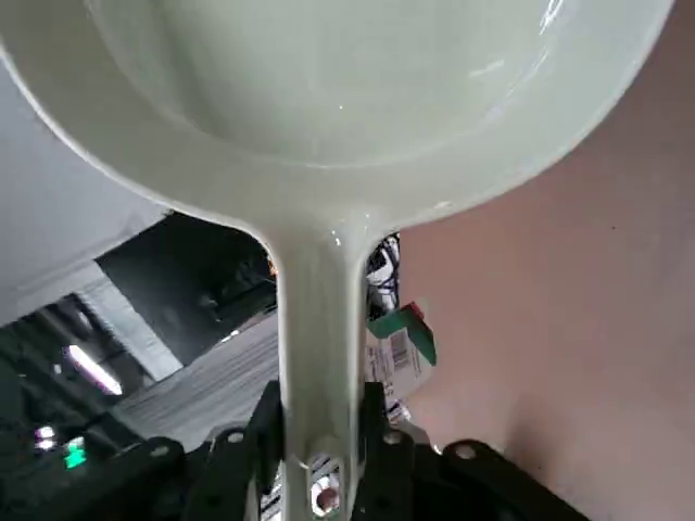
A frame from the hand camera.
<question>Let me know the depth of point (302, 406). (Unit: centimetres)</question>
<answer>13.9</answer>
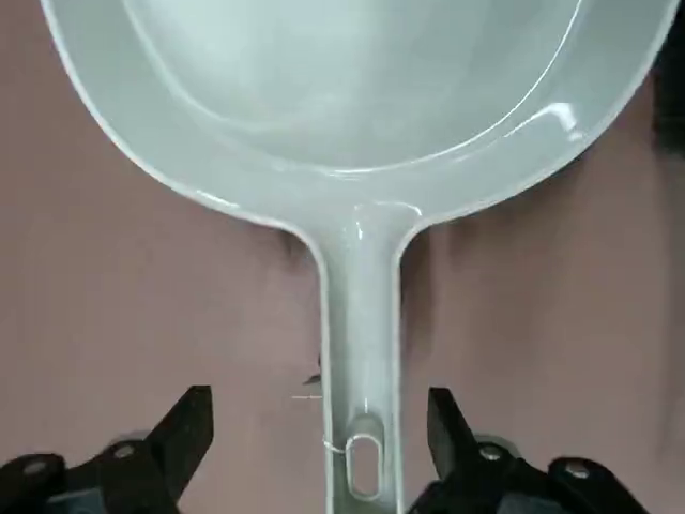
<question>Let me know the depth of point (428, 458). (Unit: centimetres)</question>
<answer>25.3</answer>
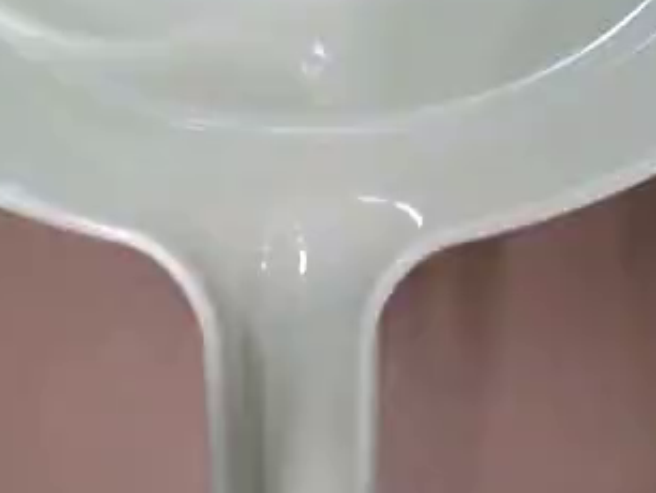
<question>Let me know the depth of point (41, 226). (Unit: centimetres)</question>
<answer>27.8</answer>
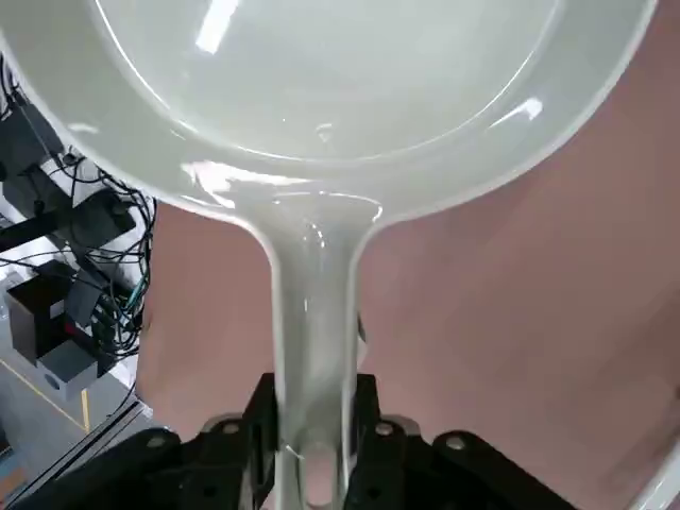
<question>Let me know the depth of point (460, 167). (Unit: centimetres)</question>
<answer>14.9</answer>
